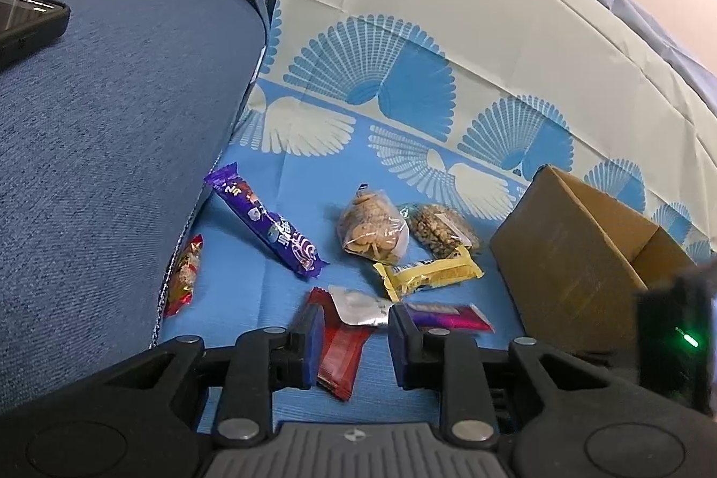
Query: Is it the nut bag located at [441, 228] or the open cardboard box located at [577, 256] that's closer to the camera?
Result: open cardboard box
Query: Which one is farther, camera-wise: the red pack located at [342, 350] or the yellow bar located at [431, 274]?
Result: yellow bar
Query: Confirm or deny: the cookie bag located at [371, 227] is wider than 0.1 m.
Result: No.
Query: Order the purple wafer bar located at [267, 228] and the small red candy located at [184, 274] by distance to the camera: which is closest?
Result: small red candy
